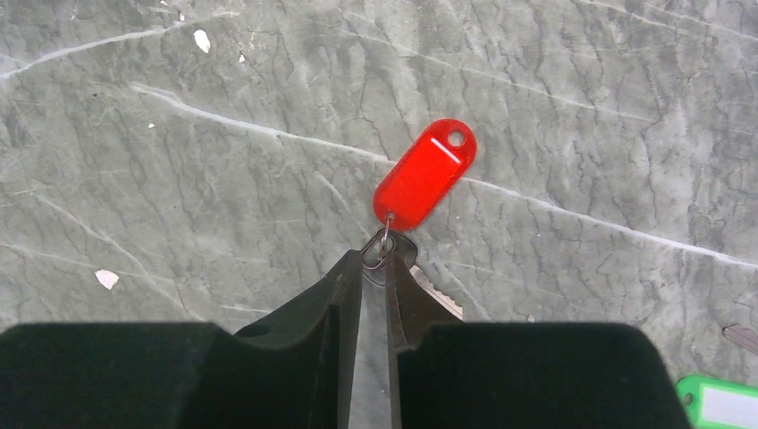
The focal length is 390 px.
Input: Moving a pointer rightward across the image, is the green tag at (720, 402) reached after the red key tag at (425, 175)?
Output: Yes
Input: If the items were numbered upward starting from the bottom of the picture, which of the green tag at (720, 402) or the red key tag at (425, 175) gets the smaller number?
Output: The green tag
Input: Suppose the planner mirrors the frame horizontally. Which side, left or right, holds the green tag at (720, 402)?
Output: Left
